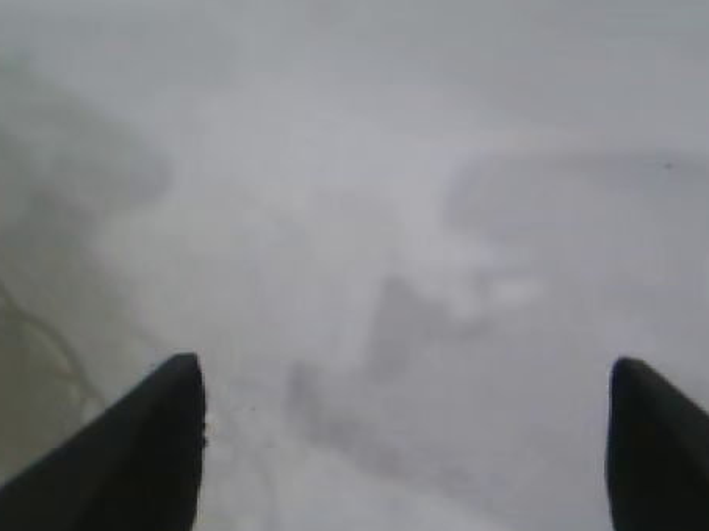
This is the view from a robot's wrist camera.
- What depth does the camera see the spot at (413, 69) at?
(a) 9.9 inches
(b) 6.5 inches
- a
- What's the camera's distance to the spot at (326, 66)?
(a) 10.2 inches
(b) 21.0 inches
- a
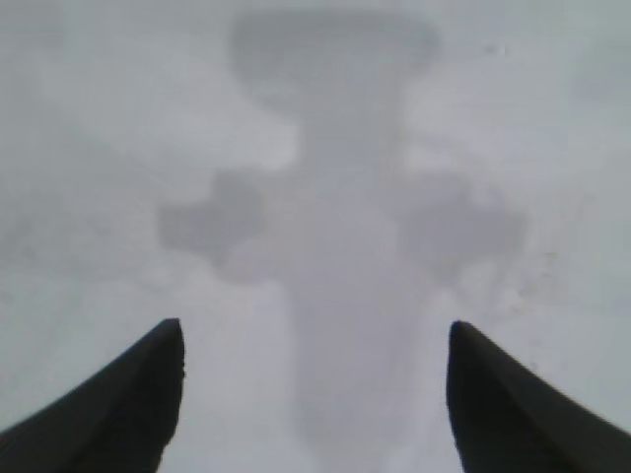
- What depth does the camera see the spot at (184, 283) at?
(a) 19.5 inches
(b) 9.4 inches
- b
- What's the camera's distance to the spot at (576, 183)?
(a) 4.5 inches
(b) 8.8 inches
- b
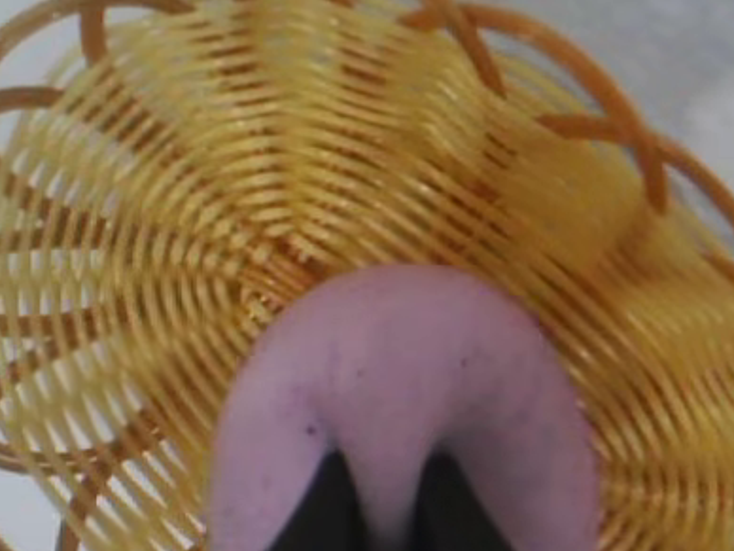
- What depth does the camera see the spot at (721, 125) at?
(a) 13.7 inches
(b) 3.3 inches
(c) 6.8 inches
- c
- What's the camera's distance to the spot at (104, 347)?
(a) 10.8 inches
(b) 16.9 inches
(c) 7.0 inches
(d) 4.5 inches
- c
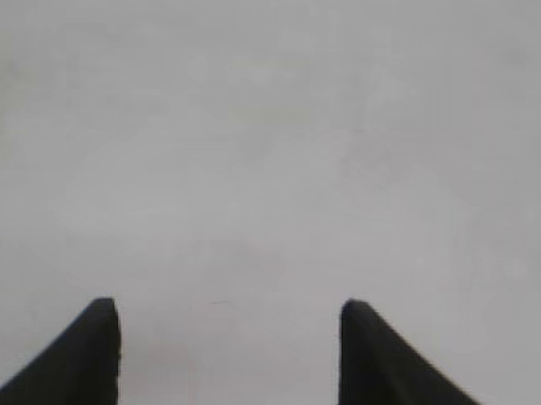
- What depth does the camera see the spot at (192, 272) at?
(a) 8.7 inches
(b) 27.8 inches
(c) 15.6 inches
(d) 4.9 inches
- c
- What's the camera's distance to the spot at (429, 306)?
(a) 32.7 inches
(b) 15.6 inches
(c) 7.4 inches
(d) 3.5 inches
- b
